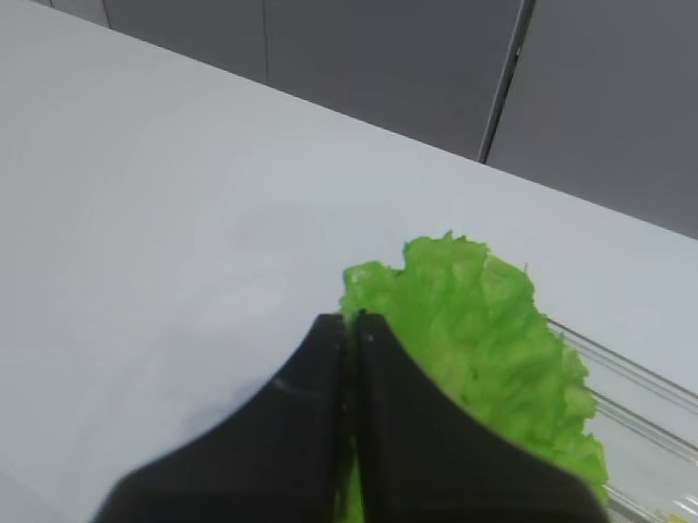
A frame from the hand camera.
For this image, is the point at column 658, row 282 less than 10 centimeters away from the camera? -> no
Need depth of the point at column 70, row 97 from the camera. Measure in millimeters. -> 386 millimeters
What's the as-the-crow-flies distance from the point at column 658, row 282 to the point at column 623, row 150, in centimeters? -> 35.2 centimeters
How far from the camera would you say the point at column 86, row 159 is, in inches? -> 13.4 inches
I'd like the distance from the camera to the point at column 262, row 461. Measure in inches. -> 2.4 inches
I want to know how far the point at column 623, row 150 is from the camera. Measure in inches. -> 23.7 inches
